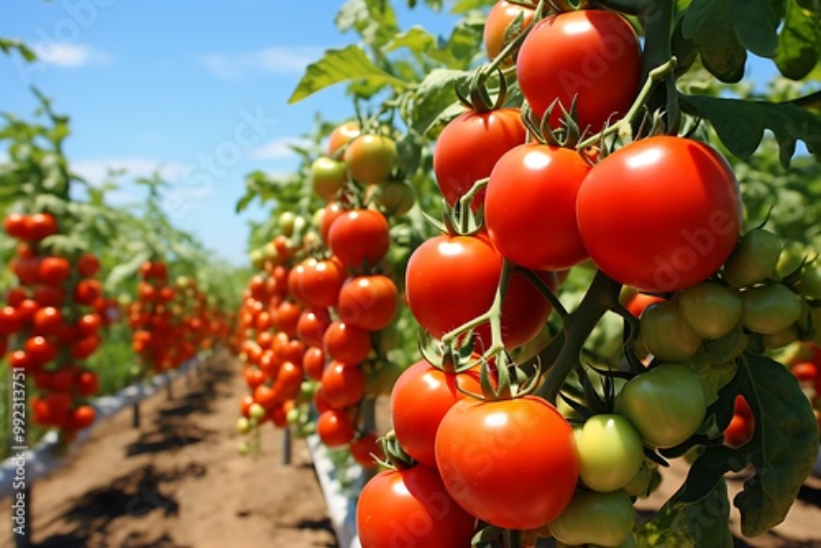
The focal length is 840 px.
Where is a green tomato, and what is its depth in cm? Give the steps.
Position in the image: (664, 404)
Endpoints: (618, 412), (703, 391)
Size in pixels = √((703 - 618)² + (412 - 391)²) = 88 px
Actual size ≈ 4.0 cm
Depth = focal length × actual size / size in pixels = 840 × 4.0 / 88 = 38.2 cm
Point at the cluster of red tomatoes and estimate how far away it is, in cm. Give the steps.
Position in the image: (325, 301)
Endpoints: (299, 432), (362, 133)
Size in pixels = √((362 - 299)² + (432 - 133)²) = 306 px
Actual size ≈ 31.6 cm
Depth = focal length × actual size / size in pixels = 840 × 31.6 / 306 = 86.7 cm
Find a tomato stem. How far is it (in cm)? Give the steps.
Position in the image: (578, 332)
Endpoints: (544, 397), (610, 278)
Size in pixels = √((610 - 544)² + (397 - 278)²) = 136 px
Actual size ≈ 6.9 cm
Depth = focal length × actual size / size in pixels = 840 × 6.9 / 136 = 42.6 cm
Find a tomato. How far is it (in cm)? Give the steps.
Position in the image: (660, 214)
Endpoints: (582, 233), (738, 192)
Size in pixels = √((738 - 582)² + (233 - 192)²) = 161 px
Actual size ≈ 7.2 cm
Depth = focal length × actual size / size in pixels = 840 × 7.2 / 161 = 37.6 cm
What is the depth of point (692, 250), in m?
0.375
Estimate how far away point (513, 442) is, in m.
0.376
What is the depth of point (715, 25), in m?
0.432
